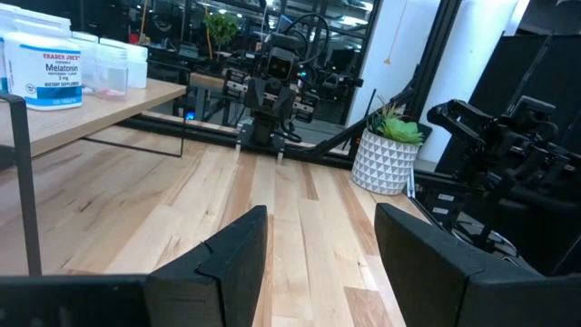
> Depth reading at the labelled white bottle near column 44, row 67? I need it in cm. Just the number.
25.9
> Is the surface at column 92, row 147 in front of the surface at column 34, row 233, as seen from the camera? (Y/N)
N.
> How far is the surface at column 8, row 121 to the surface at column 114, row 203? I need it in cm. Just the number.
24.7
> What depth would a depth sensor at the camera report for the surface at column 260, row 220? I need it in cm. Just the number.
9.1
